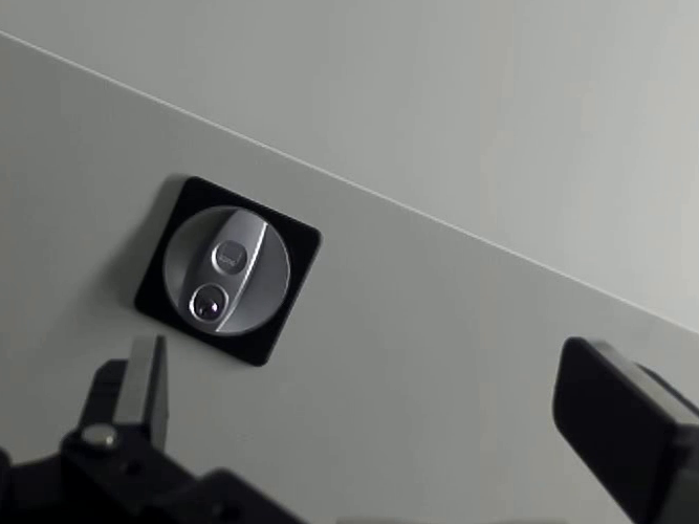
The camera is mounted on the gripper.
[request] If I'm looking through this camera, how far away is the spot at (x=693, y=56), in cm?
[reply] 49.2 cm
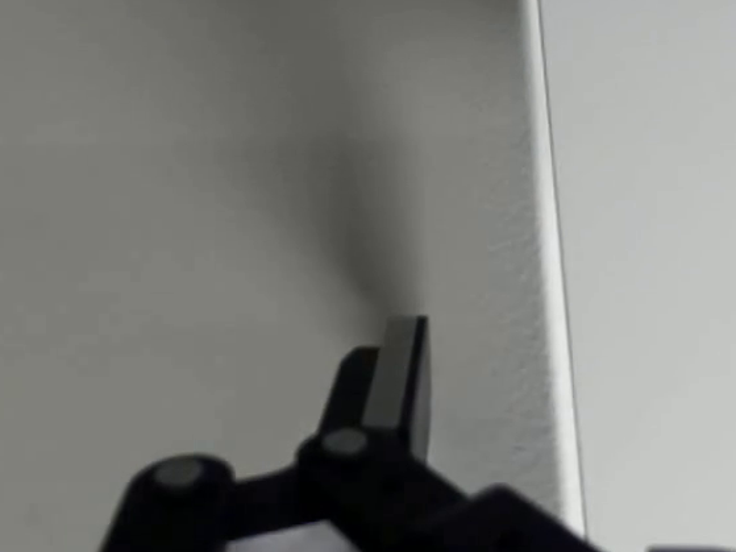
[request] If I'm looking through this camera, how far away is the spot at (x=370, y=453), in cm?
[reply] 11.6 cm
